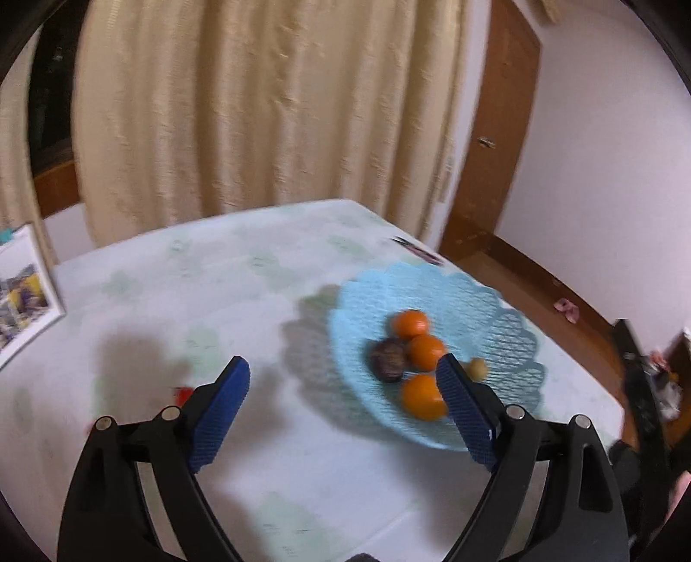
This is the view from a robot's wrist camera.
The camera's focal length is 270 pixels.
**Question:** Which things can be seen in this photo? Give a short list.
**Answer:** Table, blue bowl, fruit, curtains, door, picture, gripper

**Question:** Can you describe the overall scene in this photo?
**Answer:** A black gripper with blue pads reaches over a table with a pale, patterned covering, where a light blue bowl holds several round fruits. Beige curtains hang behind the table. A brown door and a white wall are on the right.

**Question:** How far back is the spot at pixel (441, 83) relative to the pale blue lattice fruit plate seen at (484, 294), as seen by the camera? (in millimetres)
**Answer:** 386mm

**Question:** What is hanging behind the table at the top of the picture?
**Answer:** It is a long beige curtain.

